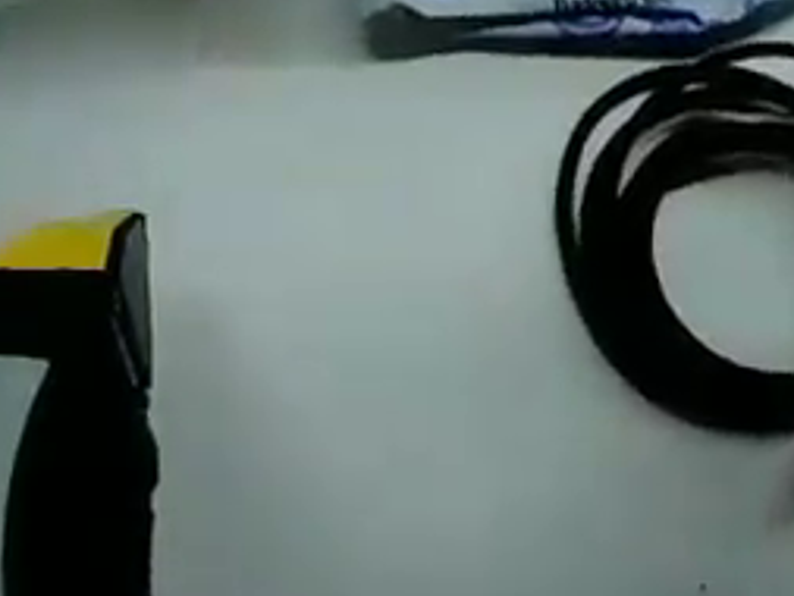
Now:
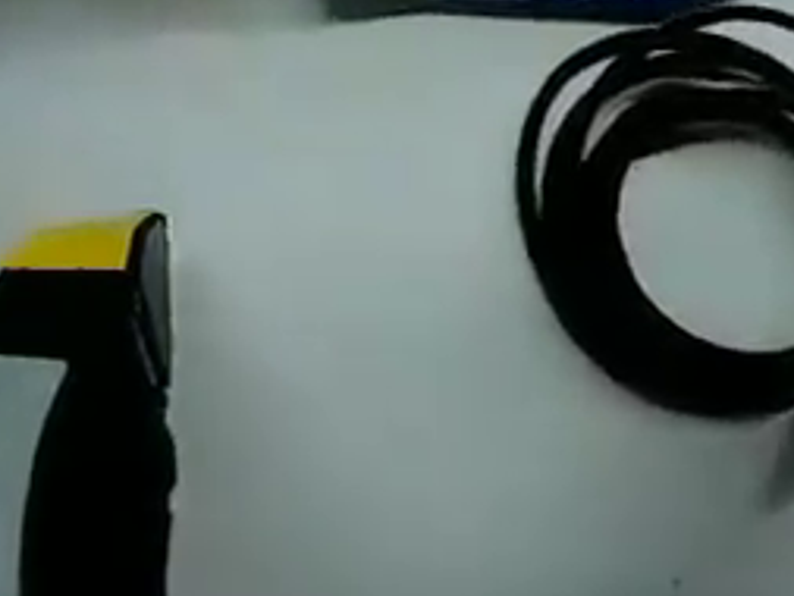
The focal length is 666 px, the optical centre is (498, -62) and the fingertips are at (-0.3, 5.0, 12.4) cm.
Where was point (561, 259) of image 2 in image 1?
[598, 288]
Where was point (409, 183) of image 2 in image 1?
[450, 216]
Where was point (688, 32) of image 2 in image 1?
[720, 68]
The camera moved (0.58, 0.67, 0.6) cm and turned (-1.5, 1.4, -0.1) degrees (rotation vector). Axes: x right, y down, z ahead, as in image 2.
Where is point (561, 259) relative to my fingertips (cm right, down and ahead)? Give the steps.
Same point in image 1: (598, 288)
Lens distortion: too large to triangulate
Depth ≈ 13.7 cm
Right of the camera ≈ 1.4 cm
Down from the camera ≈ 7.2 cm
From the fingertips = (right, down, depth) - fingertips = (1.4, 7.2, 13.7) - (-0.3, 5.0, 12.4) = (1.7, 2.2, 1.3) cm
Would closing now pinch that exact spot? no
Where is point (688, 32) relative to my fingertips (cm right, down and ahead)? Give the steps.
Same point in image 1: (720, 68)
Lens distortion: too large to triangulate
Depth ≈ 19.3 cm
Right of the camera ≈ 5.7 cm
Down from the camera ≈ 2.8 cm
From the fingertips = (right, down, depth) - fingertips = (5.7, 2.8, 19.3) - (-0.3, 5.0, 12.4) = (6.0, -2.2, 6.9) cm
Would closing now pinch that exact spot? no
